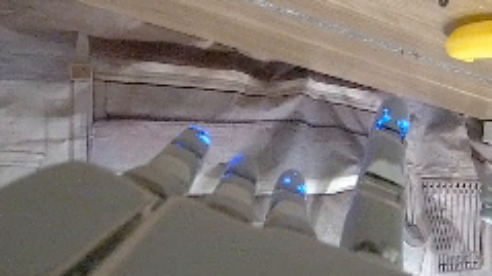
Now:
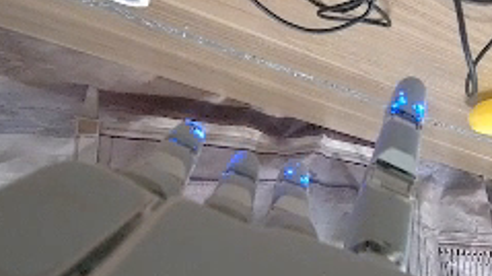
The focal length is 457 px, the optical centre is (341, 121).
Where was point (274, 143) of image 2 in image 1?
[262, 85]
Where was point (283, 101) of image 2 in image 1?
[269, 43]
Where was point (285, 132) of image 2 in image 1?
[272, 75]
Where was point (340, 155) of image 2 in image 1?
[327, 97]
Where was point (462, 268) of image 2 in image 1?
[443, 200]
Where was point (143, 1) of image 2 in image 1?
out of view
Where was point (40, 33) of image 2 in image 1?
out of view
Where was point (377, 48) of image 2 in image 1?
out of view
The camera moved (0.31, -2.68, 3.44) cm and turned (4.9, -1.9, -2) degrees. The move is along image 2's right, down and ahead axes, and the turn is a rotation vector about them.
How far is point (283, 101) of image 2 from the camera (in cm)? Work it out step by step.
Same point in image 1: (269, 43)
Lens distortion: small, but non-square pixels can throw off triangulation
Depth: about 67.9 cm
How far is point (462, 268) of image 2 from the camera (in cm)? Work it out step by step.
Same point in image 1: (443, 200)
Lens distortion: small, but non-square pixels can throw off triangulation
Depth: about 92.9 cm
